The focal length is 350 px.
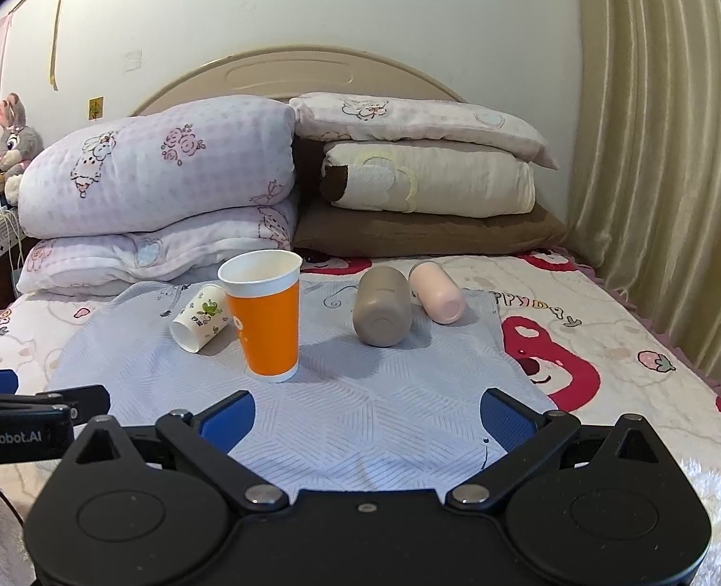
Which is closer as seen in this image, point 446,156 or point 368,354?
point 368,354

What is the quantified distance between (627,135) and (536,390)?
1.022 m

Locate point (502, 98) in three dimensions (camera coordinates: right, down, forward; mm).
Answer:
(503, -710, 1047)

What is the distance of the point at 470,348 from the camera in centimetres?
44.6

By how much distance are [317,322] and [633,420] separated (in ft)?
1.468

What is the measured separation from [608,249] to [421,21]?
1.031 m

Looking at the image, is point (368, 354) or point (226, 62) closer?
point (368, 354)

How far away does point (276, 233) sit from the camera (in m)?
0.616

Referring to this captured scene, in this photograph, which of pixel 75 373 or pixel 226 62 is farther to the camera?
pixel 226 62

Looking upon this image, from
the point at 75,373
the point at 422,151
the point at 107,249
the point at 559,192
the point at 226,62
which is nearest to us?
the point at 75,373

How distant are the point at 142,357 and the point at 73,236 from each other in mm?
390

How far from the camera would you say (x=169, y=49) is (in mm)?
855

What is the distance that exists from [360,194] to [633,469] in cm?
67.9

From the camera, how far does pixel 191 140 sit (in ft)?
1.658

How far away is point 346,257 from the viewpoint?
2.527 feet

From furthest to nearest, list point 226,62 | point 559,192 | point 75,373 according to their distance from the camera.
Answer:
point 559,192 > point 226,62 > point 75,373

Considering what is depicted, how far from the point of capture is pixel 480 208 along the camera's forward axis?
2.413ft

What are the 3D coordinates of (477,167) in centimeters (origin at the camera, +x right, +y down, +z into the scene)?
(25.1, -27.4, 69.5)

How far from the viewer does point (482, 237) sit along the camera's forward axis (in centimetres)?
75.6

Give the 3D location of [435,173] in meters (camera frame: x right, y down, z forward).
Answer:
(0.153, -0.249, 0.685)

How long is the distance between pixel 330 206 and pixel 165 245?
354mm

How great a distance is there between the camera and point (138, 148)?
0.496 meters

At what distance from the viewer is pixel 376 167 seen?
66.4 centimetres
